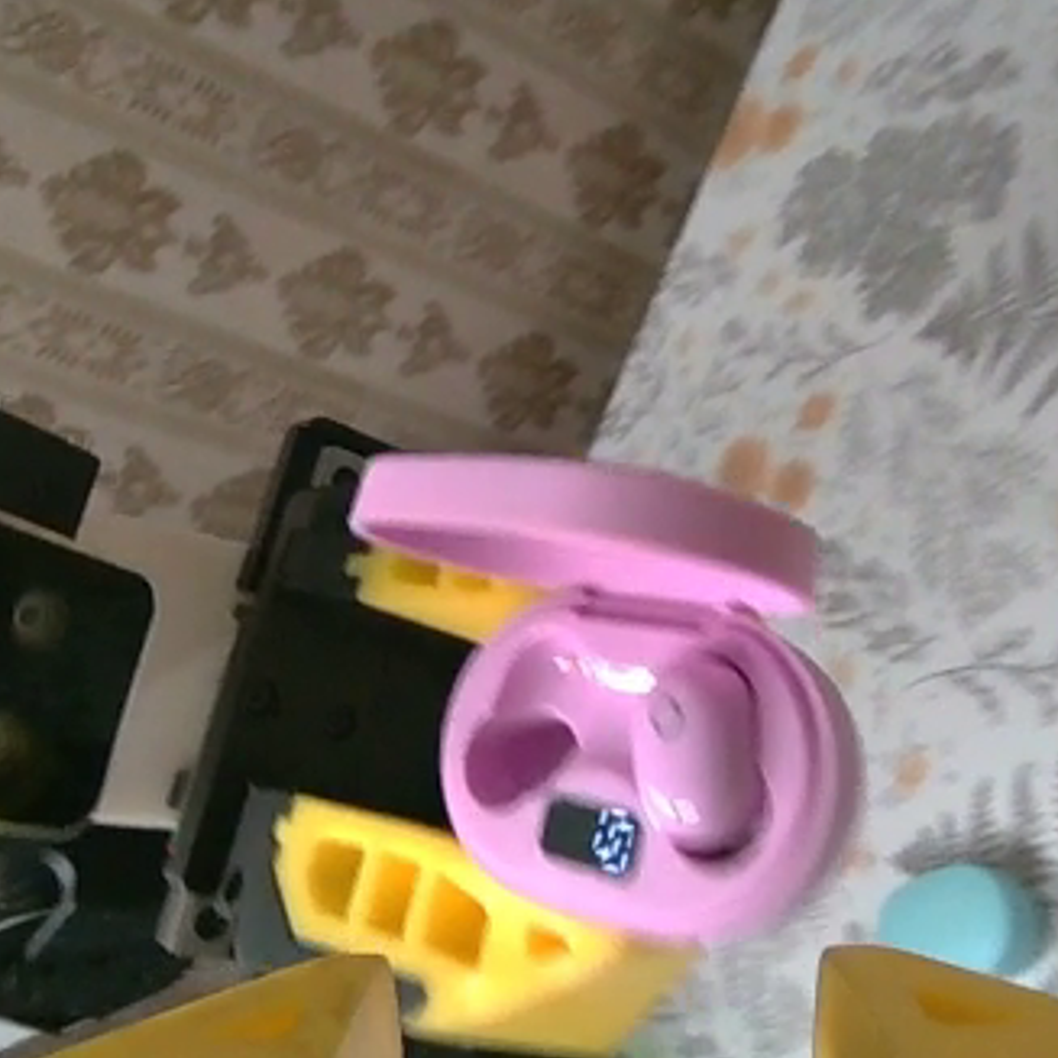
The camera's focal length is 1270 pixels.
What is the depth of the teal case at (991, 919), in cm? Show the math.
True span ≈ 5.7 cm
Opposite edges: (891, 891), (1050, 936)
Span in the image = √((1050 - 891)² + (936 - 891)²) = 165 px
Distance from the camera = focal length × true span / span in the image = 1270 × 5.7 / 165 = 43.9 cm
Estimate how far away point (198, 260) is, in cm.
70.8
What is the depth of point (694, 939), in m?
0.147
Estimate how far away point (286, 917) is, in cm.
18.6
